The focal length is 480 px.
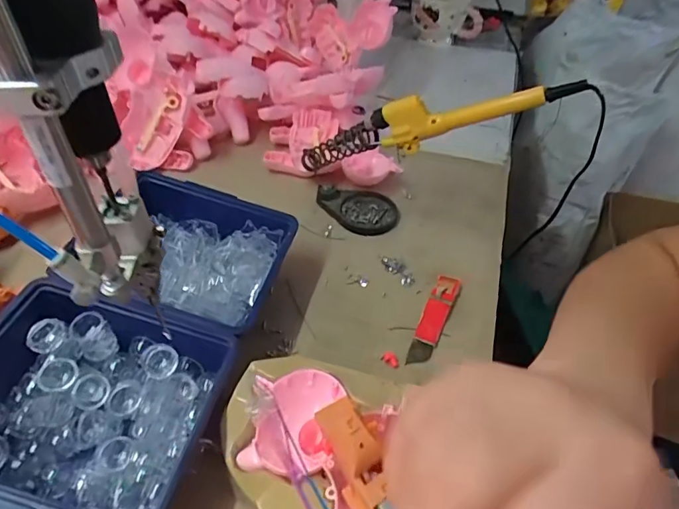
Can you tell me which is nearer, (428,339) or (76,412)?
(76,412)

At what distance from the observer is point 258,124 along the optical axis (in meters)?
0.64

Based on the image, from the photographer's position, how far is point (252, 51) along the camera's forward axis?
0.67 meters

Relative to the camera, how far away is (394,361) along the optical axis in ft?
1.34

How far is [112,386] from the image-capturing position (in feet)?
1.18

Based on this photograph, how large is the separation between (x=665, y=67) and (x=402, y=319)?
2.996ft

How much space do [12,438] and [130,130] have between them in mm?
370

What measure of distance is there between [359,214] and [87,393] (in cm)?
31.6

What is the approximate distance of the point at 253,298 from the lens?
1.324ft

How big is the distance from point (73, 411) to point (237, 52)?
0.52 meters

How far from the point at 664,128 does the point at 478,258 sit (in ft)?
1.89

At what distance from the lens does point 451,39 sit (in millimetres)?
851

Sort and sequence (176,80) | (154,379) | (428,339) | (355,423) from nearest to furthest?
(355,423) < (154,379) < (428,339) < (176,80)

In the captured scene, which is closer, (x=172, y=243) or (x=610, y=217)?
(x=172, y=243)

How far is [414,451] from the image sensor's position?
5.73 inches

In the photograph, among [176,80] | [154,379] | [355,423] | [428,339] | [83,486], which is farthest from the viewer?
[176,80]

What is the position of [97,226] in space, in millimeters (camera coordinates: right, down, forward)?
(-101, -12, 203)

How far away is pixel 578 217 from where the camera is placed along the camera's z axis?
0.90 metres

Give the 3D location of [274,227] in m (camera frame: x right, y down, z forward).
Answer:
(-0.062, -0.025, 0.458)

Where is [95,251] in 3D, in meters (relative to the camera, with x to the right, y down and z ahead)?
(-0.103, -0.001, 0.204)

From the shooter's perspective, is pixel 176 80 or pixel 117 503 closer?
pixel 117 503

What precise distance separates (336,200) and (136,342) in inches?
10.76

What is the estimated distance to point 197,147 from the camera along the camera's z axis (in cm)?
59.8
